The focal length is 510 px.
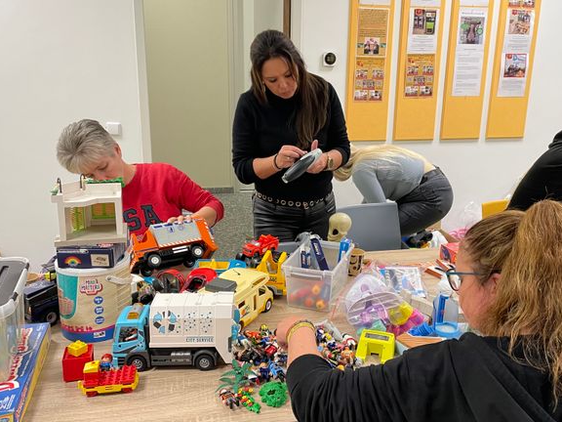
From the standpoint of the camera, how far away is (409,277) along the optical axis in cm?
171

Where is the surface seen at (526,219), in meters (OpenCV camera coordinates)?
(0.41, 0.01, 0.83)

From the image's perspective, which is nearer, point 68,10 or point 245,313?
point 245,313

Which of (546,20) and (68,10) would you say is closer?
(68,10)

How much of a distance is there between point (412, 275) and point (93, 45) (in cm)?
220

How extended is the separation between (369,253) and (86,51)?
196cm

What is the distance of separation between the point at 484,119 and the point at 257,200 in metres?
2.27

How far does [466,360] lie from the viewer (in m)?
0.79

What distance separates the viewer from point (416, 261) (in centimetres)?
196

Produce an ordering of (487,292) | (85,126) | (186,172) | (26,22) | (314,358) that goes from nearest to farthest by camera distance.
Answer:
1. (487,292)
2. (314,358)
3. (85,126)
4. (26,22)
5. (186,172)

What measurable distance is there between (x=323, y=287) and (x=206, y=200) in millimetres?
894

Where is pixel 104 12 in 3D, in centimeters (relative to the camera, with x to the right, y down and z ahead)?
(-96, -109, 283)

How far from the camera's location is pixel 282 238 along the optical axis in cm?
218

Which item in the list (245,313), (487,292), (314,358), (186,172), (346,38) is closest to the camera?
(487,292)

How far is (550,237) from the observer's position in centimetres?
81

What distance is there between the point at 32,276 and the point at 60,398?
641 mm

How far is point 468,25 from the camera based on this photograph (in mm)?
3449

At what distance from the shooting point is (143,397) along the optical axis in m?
1.13

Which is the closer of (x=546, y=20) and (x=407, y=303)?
(x=407, y=303)

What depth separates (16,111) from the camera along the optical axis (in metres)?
2.90

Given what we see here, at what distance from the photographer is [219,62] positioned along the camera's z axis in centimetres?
465

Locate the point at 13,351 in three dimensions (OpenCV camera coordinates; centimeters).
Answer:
(-59, 31, 116)

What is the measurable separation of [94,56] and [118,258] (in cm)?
194
